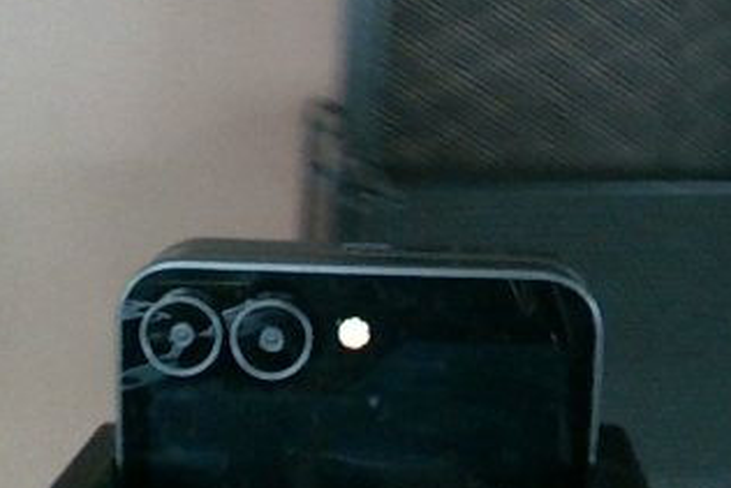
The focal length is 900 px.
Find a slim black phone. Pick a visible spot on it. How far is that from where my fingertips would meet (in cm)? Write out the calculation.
Where the fingertips would meet: pixel (367, 461), depth ≈ 16.4 cm
Slim black phone: pixel (357, 431), depth ≈ 13.3 cm
Ahead = object depth − fingertip depth = 13.3 − 16.4 = -3.1 cm
Right of the fingertips ≈ 0.0 cm
Down from the fingertips ≈ -1.6 cm
Distance = √(ahead² + right² + down²) = √((-3.1)² + 0.0² + (-1.6)²) = 3.5 cm
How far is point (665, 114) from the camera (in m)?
0.411
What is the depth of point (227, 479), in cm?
13.4
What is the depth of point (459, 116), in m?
0.392
